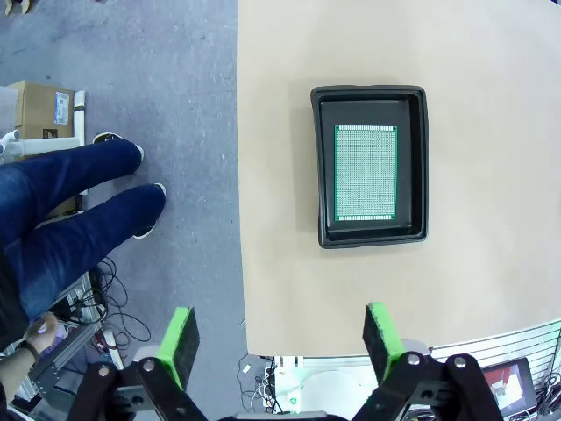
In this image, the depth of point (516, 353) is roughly 60.1 cm.
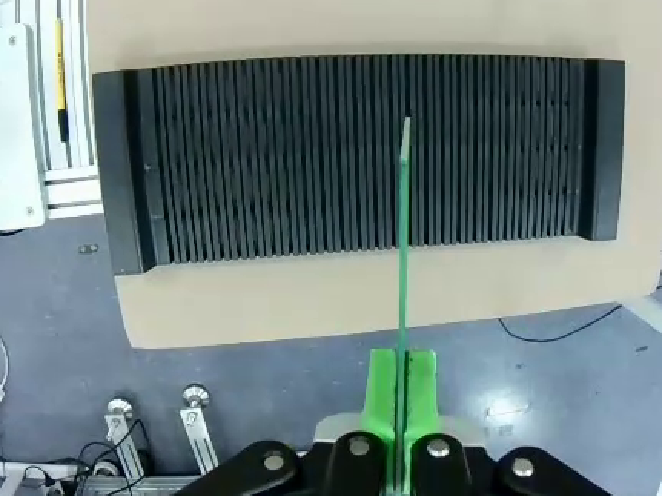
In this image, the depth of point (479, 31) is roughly 47.6 cm.
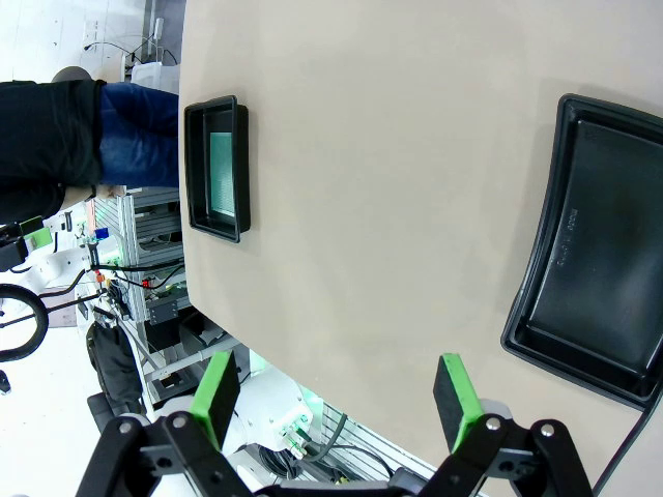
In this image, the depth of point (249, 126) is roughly 45.0 cm.
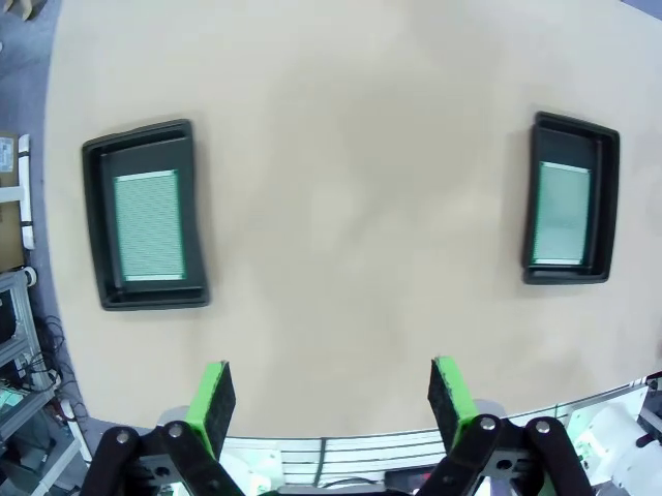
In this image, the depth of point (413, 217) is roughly 38.7 cm.
